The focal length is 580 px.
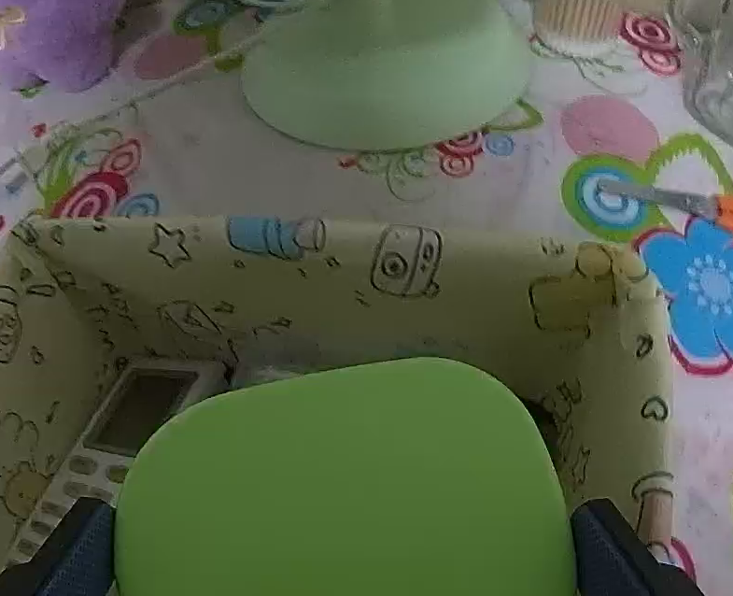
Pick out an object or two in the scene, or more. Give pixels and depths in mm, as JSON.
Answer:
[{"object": "green rounded case", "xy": [339, 547], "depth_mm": 99}, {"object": "box", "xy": [255, 266], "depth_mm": 153}]

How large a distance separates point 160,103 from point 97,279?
20.3cm

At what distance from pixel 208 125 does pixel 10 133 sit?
0.170 meters

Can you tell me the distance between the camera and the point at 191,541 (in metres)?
0.099

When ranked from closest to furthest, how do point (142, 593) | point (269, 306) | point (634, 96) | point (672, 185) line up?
point (142, 593) < point (269, 306) < point (672, 185) < point (634, 96)

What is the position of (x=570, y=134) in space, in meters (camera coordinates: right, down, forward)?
(0.109, -0.088, 0.286)

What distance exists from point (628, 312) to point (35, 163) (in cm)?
35.1

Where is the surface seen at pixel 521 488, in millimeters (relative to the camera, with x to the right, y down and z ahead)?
(31, 37, 106)

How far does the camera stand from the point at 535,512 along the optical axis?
103 millimetres

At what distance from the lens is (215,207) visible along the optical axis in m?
0.284

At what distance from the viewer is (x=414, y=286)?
0.147 m

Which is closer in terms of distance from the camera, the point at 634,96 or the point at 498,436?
the point at 498,436

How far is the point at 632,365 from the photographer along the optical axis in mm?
127

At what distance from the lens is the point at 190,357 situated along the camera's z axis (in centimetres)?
20.5

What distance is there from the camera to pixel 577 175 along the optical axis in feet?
0.893

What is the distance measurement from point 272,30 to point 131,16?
17.0 cm

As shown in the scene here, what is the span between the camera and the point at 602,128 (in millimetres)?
288

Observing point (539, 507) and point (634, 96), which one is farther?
point (634, 96)
